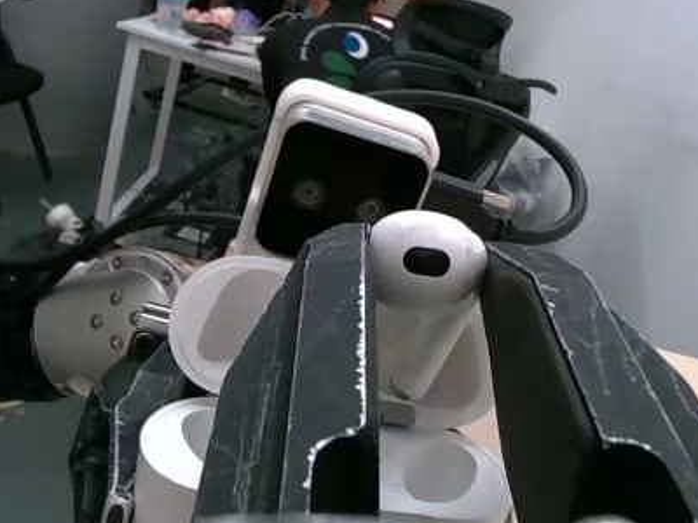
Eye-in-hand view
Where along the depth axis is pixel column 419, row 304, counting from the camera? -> 4.0 in.
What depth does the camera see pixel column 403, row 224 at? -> 4.0 in.
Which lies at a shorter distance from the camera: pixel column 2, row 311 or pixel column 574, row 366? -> Pixel column 574, row 366.
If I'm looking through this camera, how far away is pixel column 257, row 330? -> 2.8 in.
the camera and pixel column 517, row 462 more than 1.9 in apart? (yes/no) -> Yes.
